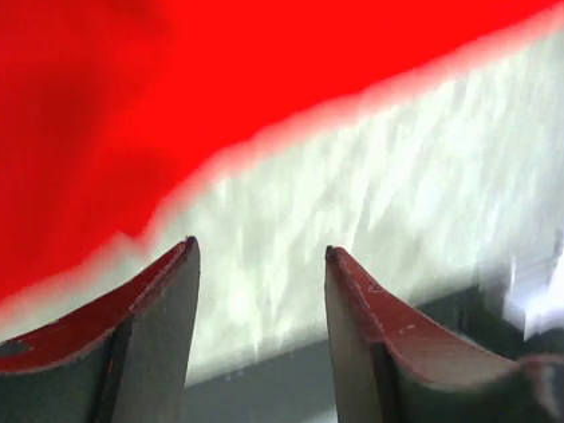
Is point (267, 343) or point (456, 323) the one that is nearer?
point (267, 343)

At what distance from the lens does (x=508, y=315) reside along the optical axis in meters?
0.597

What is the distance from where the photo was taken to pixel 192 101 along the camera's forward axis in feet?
0.836

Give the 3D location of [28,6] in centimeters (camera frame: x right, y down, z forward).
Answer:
(-9.5, -7.7, 19.2)

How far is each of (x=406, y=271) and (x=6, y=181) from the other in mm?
374

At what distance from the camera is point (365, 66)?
32.6 centimetres

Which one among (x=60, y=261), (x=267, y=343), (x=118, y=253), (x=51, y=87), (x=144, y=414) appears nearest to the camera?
(x=144, y=414)

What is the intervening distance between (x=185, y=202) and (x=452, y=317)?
42.3 cm

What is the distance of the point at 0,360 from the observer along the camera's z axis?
67mm

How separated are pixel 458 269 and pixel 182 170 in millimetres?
410

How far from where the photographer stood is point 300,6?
0.274m

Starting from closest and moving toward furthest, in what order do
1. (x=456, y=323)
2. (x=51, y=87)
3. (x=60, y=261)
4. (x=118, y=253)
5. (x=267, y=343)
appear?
(x=51, y=87) → (x=60, y=261) → (x=118, y=253) → (x=267, y=343) → (x=456, y=323)

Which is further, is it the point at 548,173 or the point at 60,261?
the point at 548,173

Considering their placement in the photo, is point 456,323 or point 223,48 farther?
point 456,323

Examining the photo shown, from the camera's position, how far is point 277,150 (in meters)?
0.314

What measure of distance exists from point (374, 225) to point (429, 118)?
0.095 m

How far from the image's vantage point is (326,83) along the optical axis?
312 millimetres

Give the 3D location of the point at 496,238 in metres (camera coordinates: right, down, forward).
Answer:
(0.254, 0.032, 0.620)

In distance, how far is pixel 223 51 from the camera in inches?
10.04

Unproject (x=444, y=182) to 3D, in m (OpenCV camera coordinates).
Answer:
(0.146, -0.026, 0.471)

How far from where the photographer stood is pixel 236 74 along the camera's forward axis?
26.7 centimetres

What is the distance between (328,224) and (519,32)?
0.239 metres

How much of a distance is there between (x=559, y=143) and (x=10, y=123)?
60.3 centimetres
